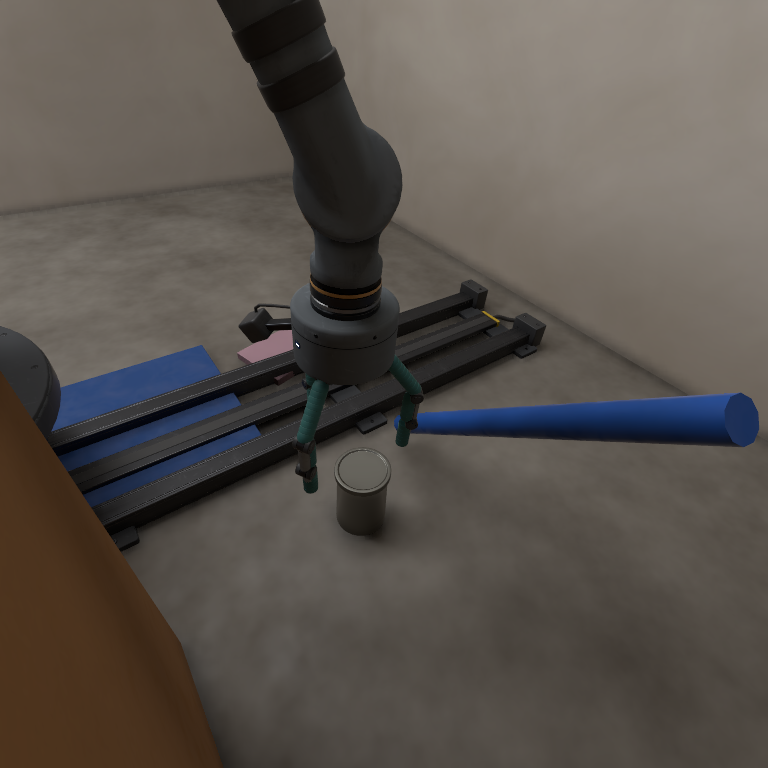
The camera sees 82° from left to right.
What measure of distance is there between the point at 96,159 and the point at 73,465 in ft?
4.424

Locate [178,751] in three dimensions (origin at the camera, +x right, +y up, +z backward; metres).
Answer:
(-0.143, -0.257, -0.308)

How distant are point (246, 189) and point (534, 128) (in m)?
1.230

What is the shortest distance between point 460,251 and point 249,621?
1.223 m

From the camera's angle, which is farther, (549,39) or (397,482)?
(549,39)

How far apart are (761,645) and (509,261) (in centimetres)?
101.2

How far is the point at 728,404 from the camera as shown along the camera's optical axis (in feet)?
0.941

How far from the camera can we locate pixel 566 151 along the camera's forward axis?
1.051 meters

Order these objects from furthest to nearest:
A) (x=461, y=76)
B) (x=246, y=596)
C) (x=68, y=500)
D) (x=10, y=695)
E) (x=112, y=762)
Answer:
(x=461, y=76) > (x=246, y=596) > (x=68, y=500) > (x=112, y=762) > (x=10, y=695)

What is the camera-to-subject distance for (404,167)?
5.024ft

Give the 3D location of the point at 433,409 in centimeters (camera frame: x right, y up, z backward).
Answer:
(10.4, -5.4, -92.7)

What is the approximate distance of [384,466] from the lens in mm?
658

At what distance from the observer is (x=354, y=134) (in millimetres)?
289

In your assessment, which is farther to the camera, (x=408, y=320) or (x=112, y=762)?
(x=408, y=320)

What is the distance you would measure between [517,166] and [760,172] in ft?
1.769

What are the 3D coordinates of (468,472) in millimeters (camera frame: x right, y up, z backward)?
(155, -162, -808)

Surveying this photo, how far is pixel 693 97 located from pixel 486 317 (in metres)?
0.581

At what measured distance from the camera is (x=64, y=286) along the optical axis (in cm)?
119.6

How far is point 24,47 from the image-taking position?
1321mm

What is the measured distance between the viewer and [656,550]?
2.340ft

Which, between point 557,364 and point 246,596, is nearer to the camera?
point 246,596

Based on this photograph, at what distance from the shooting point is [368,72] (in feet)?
4.963

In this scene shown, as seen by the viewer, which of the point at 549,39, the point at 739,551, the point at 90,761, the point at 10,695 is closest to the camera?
the point at 10,695
